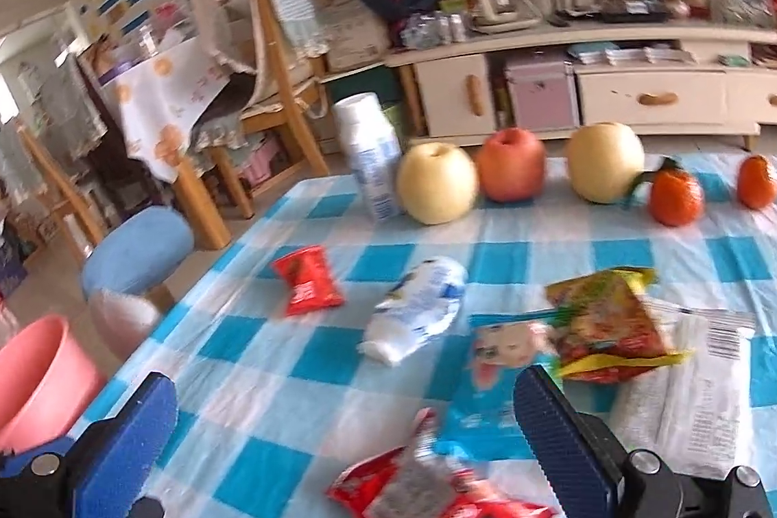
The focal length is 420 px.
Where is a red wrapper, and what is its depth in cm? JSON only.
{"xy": [428, 512], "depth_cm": 18.0}
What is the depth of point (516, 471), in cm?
19.9
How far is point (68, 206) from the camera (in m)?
1.697
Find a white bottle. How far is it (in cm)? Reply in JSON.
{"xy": [367, 137], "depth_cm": 40.9}
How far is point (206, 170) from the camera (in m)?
1.686
